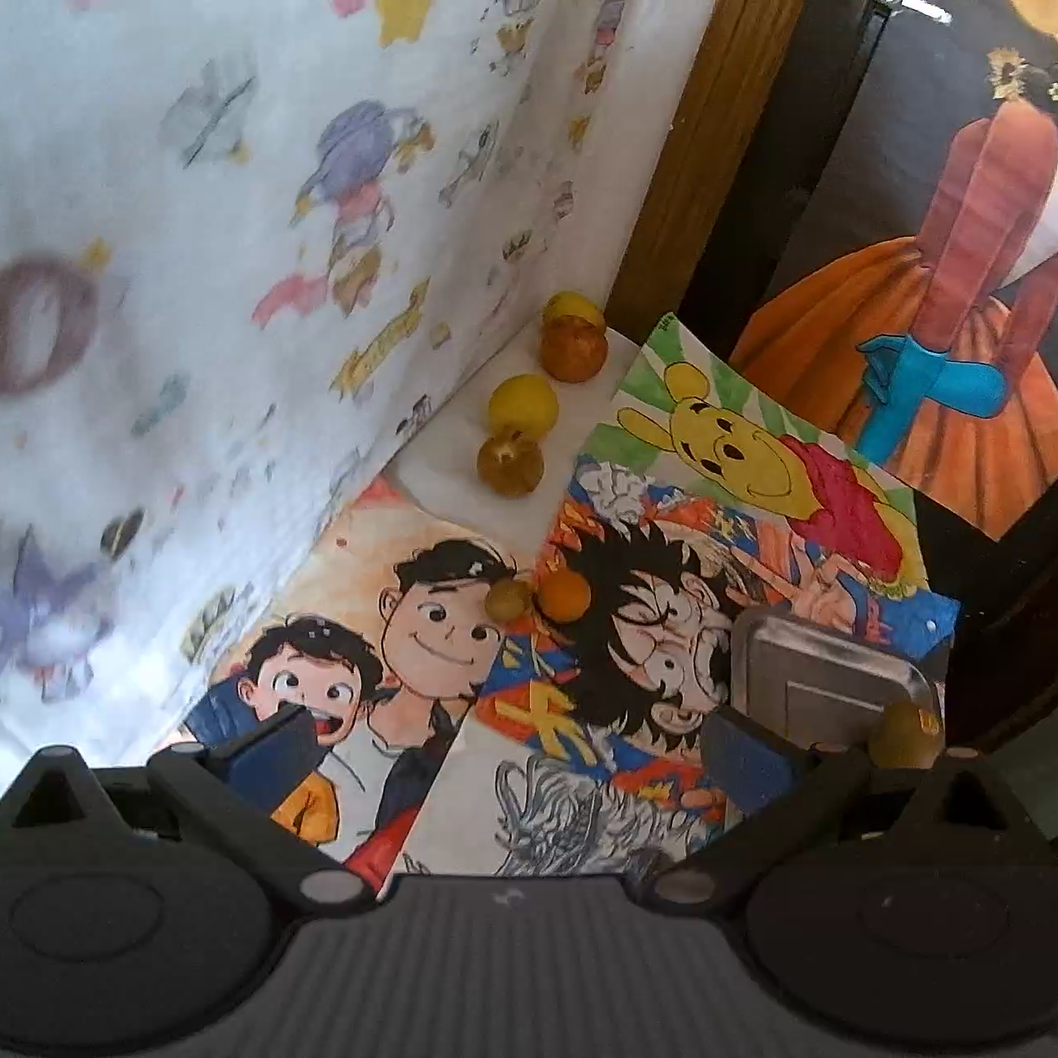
Would a depth camera at this viewpoint give the orange-brown fruit at (574, 351) a lesser depth reading than the small olive fruit at (509, 601)?
a. yes
b. no
Answer: b. no
If a point cloud filter discards everything beyond a cutoff distance, which of the cartoon drawings or the orange-brown fruit at (574, 351) could survive while the other is cut?
a. the orange-brown fruit
b. the cartoon drawings
Answer: b. the cartoon drawings
